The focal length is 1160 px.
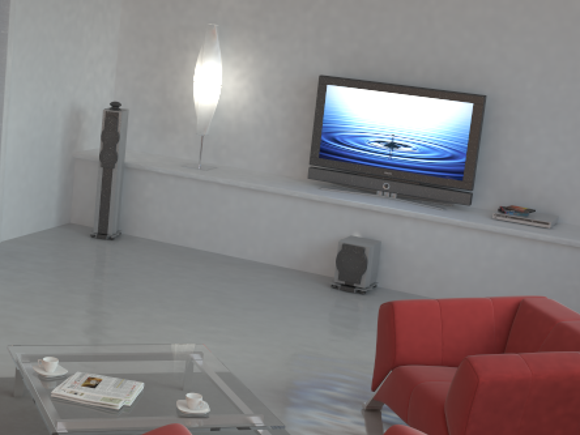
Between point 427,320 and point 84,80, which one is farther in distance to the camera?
point 84,80

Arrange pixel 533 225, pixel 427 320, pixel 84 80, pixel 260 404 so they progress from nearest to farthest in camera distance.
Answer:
pixel 260 404
pixel 427 320
pixel 533 225
pixel 84 80

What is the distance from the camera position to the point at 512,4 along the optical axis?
924 centimetres

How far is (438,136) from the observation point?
9352 millimetres

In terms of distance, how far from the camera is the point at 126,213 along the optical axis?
33.1ft

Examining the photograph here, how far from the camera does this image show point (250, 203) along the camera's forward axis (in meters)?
9.64

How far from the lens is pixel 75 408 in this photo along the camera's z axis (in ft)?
17.2

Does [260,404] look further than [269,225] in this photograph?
No

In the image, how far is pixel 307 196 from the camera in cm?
939

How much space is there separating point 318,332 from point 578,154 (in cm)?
271

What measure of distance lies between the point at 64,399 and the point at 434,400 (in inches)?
70.1

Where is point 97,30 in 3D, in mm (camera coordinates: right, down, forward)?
(-1711, -1666, 10177)

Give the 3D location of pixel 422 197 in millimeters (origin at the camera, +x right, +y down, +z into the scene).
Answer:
(1048, -159, 9472)

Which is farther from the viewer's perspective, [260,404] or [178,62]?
[178,62]

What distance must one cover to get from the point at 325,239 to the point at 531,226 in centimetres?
157

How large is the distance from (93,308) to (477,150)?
3345mm

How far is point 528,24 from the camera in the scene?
9.22 metres

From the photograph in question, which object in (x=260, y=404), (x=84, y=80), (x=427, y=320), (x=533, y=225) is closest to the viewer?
(x=260, y=404)

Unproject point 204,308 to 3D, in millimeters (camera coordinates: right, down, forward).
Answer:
(-601, 642, 8133)

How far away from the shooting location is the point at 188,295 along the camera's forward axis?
842 cm

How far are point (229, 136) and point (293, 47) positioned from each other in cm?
98

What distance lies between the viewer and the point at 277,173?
10.2 metres

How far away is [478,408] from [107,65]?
6066mm
